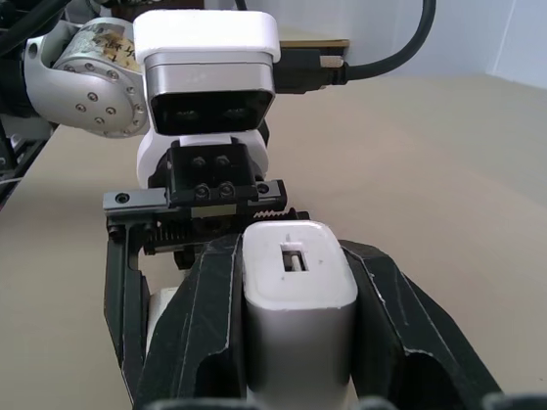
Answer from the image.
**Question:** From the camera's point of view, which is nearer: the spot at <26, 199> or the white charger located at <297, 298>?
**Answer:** The white charger located at <297, 298>

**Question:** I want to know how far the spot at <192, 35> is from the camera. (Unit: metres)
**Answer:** 0.121 metres

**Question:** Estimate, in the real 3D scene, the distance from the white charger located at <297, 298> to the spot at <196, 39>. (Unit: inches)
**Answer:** 3.5 inches

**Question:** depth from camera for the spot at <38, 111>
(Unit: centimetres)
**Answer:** 22.0 centimetres

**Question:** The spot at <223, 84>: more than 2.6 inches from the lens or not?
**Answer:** Yes

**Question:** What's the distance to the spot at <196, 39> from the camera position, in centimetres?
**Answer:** 12.1 centimetres

